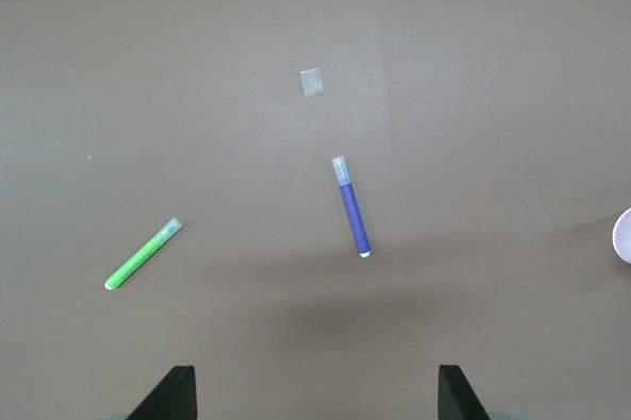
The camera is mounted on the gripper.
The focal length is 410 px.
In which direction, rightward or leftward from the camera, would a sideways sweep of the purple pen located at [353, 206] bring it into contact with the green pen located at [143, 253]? leftward
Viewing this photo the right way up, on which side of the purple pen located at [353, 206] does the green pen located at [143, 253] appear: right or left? left
